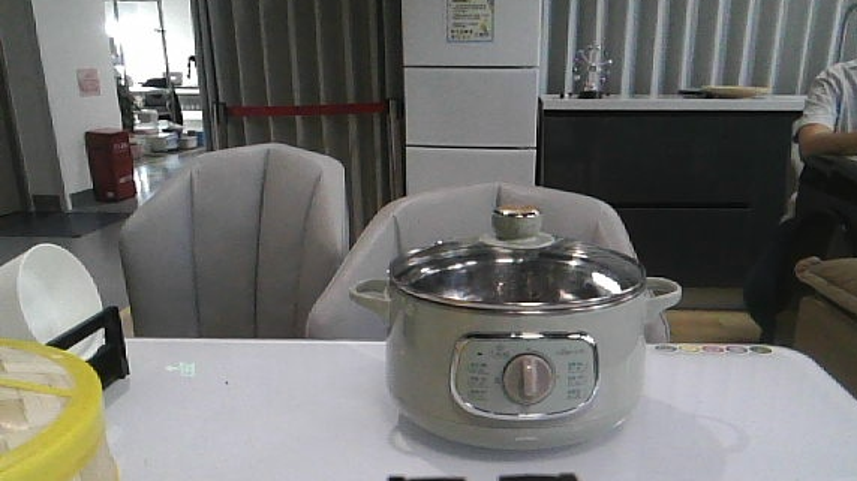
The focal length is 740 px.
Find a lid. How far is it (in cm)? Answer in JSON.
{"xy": [525, 270], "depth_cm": 63.5}
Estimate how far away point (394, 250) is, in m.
1.042
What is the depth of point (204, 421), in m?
0.703
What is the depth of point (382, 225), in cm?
104.9
